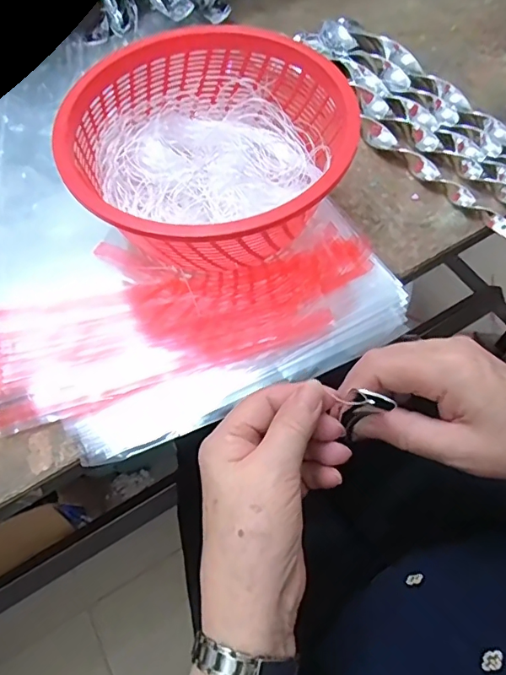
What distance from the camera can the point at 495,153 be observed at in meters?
0.380

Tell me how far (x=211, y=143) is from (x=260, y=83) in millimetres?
57

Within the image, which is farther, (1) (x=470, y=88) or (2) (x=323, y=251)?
(1) (x=470, y=88)

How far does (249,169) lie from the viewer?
35.1 centimetres

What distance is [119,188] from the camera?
0.339m

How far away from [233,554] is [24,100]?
1.439ft

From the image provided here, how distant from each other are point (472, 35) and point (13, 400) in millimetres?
507

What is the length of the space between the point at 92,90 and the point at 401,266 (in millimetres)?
240

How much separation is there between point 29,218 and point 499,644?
0.400 m

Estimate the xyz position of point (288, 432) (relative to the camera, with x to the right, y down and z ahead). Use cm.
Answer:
(1.8, 4.9, 25.3)

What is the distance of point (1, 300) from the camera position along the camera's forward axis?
1.108 ft

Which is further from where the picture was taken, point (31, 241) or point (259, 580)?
point (31, 241)

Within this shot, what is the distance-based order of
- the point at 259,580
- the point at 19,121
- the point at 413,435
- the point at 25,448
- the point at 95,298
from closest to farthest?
the point at 259,580
the point at 413,435
the point at 25,448
the point at 95,298
the point at 19,121

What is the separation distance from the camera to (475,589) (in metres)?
0.278

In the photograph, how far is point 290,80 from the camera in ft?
1.137

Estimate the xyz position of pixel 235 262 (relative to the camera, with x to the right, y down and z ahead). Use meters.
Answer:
(-0.012, -0.054, 0.356)

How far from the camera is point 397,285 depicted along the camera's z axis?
1.091ft

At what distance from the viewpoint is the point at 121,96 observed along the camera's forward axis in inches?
13.63

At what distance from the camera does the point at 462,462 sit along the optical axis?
0.259 m

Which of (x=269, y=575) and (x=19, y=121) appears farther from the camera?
(x=19, y=121)

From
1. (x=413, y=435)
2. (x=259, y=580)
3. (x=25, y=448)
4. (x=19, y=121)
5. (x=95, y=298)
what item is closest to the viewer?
(x=259, y=580)

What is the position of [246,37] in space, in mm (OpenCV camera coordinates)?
(-4, -205, 337)

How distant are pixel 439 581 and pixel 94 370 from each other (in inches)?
9.70
